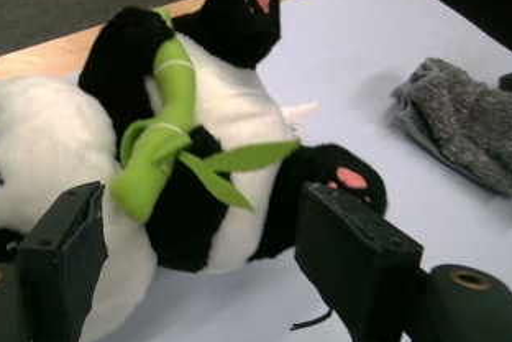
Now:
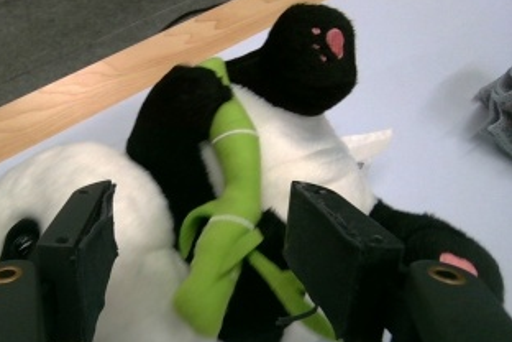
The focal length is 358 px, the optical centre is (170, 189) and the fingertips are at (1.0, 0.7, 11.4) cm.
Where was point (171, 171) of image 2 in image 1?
[117, 97]
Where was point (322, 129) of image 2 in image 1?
[253, 82]
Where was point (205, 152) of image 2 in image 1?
[149, 84]
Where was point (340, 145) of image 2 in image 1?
[267, 95]
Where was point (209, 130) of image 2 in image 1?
[152, 63]
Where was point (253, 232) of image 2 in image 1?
[186, 134]
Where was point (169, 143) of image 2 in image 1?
[119, 72]
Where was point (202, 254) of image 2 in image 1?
[137, 152]
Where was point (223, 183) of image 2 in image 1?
[162, 106]
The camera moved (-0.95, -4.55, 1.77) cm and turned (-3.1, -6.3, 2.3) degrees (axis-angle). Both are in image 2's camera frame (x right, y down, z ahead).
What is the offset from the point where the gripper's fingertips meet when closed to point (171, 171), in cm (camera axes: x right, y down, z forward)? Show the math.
Match in image 1: (117, 97)
Lens distortion: small
Without the rotation = (117, 97) rotated by (3.1, 6.3, -2.3) degrees = (152, 79)
Disparity in y = 79 - 171 = -92 px
Pixels from centre = 79 - 189 = -110 px
Depth = (focal length * move down - pixels from centre * move ahead) / disparity = (358 * (-4.55) - (-110) * 1.77) / (-92) = (-1628.9 - (-194.7)) / (-92) = -1434.2 / (-92) = 15.6 cm
Right of the camera = (x - centre x) * depth / focal length = (171 - 170) * 15.6 / 358 = 0.0 cm
Down from the camera = (y - centre y) * depth / focal length = (171 - 189) * 15.6 / 358 = -0.8 cm
From the fingertips = (right, down, depth) - fingertips = (0.0, -0.8, 15.6) - (1.0, 0.7, 11.4) = (-1.0, -1.5, 4.2) cm
Between the fingers? no
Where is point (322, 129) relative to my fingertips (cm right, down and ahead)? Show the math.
Match in image 1: (253, 82)
Lens distortion: small
Without the rotation = (253, 82) rotated by (3.1, 6.3, -2.3) degrees = (293, 52)
Disparity in y = 52 - 129 = -77 px
Pixels from centre = 52 - 189 = -137 px
Depth = (focal length * move down - pixels from centre * move ahead) / disparity = (358 * (-4.55) - (-137) * 1.77) / (-77) = (-1628.9 - (-242.49)) / (-77) = -1386.41 / (-77) = 18.0 cm
Right of the camera = (x - centre x) * depth / focal length = (322 - 170) * 18.0 / 358 = 7.6 cm
Down from the camera = (y - centre y) * depth / focal length = (129 - 189) * 18.0 / 358 = -3.0 cm
From the fingertips = (right, down, depth) - fingertips = (7.6, -3.0, 18.0) - (1.0, 0.7, 11.4) = (6.6, -3.7, 6.6) cm
Between the fingers? no
